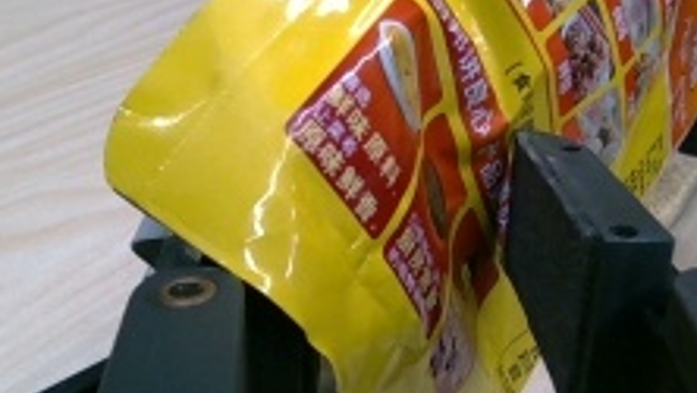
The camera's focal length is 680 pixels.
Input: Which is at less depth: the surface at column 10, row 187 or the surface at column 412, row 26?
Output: The surface at column 412, row 26.
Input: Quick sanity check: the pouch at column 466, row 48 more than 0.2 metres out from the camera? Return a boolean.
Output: False
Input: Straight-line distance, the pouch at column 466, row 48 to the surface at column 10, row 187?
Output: Around 0.198 metres.
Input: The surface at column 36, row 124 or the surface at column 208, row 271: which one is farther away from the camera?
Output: The surface at column 36, row 124.
